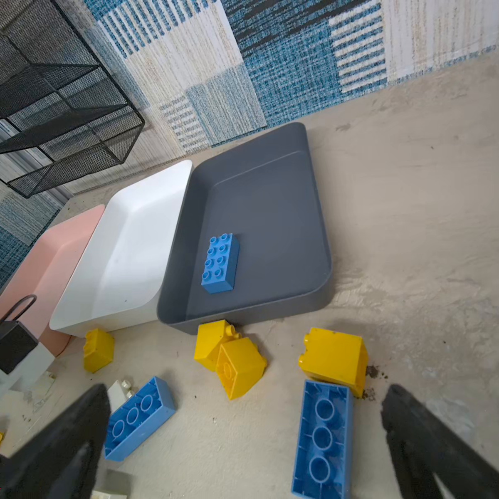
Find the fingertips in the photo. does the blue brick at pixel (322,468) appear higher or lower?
lower
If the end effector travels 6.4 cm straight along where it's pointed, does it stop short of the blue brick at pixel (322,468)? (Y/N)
N
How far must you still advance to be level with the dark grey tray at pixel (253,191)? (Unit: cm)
34.0
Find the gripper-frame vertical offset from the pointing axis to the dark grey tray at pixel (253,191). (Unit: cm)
3.0 down
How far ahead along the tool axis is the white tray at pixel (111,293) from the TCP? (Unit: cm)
28.2
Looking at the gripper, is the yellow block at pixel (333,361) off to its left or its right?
right
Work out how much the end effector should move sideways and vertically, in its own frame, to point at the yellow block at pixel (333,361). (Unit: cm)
6.3 right; 7.1 down
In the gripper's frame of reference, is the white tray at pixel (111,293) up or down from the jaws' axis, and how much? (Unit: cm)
15.7 down
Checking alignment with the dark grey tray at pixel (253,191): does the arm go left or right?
right
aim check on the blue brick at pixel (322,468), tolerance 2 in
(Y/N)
N
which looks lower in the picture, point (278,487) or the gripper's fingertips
point (278,487)
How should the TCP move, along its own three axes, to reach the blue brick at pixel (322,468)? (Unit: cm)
4.9 right; 11.2 down; 3.8 forward
